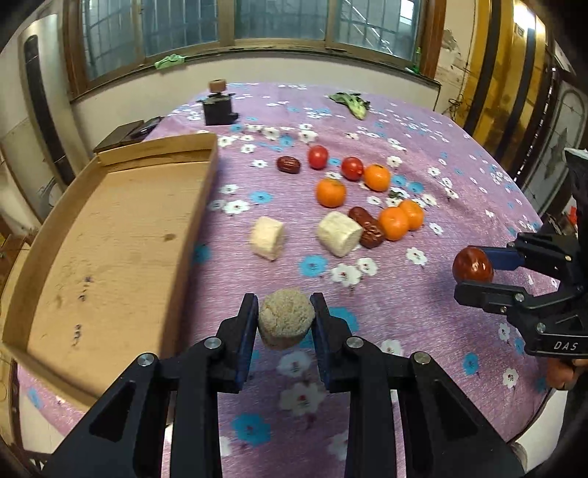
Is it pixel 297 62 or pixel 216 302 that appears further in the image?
pixel 297 62

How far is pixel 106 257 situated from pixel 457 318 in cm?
34.0

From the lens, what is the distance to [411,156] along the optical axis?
0.991 ft

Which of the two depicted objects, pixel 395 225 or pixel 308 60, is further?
pixel 308 60

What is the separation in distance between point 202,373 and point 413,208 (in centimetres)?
23.7

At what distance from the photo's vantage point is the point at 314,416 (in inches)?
4.35

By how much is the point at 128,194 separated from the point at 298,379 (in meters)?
0.274

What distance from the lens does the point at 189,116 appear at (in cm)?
41.5

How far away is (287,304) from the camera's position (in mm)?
100

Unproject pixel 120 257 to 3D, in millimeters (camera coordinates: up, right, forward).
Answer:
(-16, -154, 175)

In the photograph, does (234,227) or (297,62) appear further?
(297,62)

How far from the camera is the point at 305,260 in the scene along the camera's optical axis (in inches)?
7.68

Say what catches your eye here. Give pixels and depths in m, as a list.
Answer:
- cardboard tray [110, 239]: 0.187 m
- table [459, 154]: 0.392 m
- small date [289, 164]: 0.270 m
- black gadget [219, 107]: 0.351 m

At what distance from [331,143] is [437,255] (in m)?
0.219

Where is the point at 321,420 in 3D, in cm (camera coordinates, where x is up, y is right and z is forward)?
(-11.3, 2.5, 10.8)

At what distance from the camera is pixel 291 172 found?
27.6 cm

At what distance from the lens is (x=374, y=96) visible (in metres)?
0.615

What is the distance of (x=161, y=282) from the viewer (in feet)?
0.547
